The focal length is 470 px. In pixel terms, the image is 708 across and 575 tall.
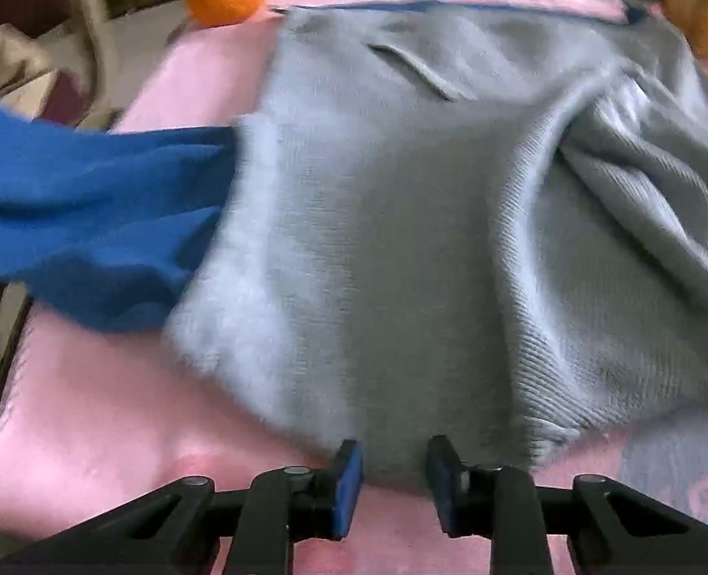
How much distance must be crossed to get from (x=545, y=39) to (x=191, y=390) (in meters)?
0.399

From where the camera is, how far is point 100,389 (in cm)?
19.2

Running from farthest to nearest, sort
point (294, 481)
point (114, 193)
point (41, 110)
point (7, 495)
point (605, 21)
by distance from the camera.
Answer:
point (605, 21) > point (41, 110) > point (114, 193) > point (7, 495) > point (294, 481)

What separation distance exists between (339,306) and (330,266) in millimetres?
22

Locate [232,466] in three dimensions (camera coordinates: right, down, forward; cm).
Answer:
(-4.7, 6.7, 16.5)

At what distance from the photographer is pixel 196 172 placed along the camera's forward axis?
0.251 metres

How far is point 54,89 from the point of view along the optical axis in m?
0.320

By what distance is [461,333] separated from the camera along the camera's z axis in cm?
18.7

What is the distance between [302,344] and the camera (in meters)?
0.191

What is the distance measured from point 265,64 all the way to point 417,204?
232mm

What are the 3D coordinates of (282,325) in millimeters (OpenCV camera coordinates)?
(-30, 15, 195)

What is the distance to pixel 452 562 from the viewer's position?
135 mm

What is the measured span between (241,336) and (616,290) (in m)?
0.162

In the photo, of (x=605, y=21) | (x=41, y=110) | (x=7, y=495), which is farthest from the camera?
(x=605, y=21)

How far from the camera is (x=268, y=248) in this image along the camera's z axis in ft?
0.712

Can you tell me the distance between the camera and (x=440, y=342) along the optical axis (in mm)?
186

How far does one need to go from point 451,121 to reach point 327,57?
134 millimetres

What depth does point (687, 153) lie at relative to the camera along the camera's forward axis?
0.231 m

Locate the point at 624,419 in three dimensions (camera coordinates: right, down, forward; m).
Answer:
(0.104, 0.049, 0.154)

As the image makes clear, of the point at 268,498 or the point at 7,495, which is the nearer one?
the point at 268,498

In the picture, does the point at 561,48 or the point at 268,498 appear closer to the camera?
the point at 268,498

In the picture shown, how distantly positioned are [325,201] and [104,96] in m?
0.305

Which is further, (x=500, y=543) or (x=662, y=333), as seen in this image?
(x=662, y=333)
